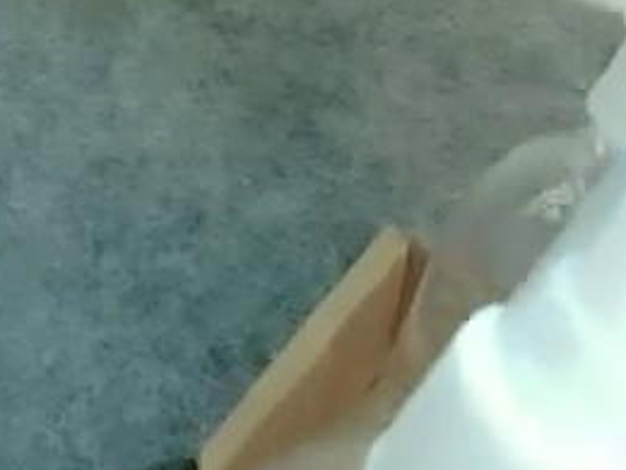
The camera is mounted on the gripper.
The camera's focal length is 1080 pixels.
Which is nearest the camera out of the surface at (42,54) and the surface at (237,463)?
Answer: That would be the surface at (237,463).
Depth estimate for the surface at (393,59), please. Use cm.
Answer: It's 28.4 cm away.
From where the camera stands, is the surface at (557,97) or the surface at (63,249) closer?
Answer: The surface at (63,249) is closer to the camera.
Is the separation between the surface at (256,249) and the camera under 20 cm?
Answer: No.
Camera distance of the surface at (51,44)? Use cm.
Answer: It's 26.8 cm away.
